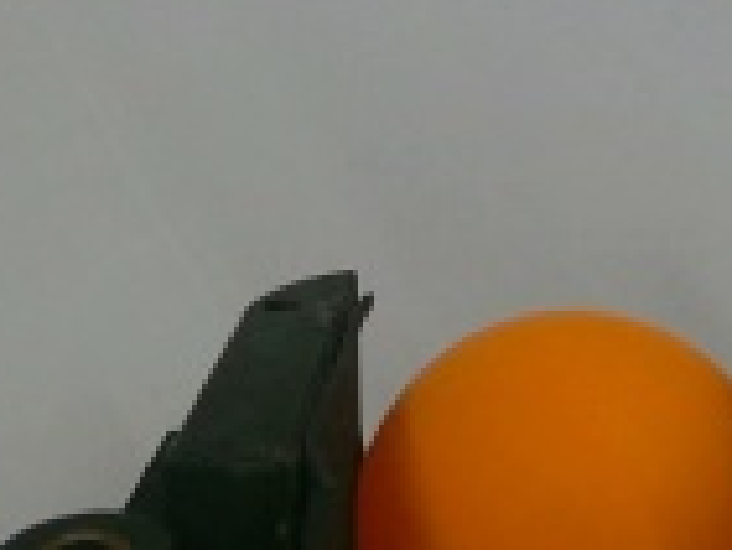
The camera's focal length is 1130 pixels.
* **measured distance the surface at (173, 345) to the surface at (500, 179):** 0.054 m
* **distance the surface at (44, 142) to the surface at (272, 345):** 0.093 m
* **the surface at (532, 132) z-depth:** 0.174 m
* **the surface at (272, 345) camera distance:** 0.091 m
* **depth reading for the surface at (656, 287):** 0.161 m
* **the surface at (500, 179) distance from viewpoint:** 0.170 m
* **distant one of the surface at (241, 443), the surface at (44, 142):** the surface at (44, 142)
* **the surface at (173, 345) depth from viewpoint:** 0.155 m
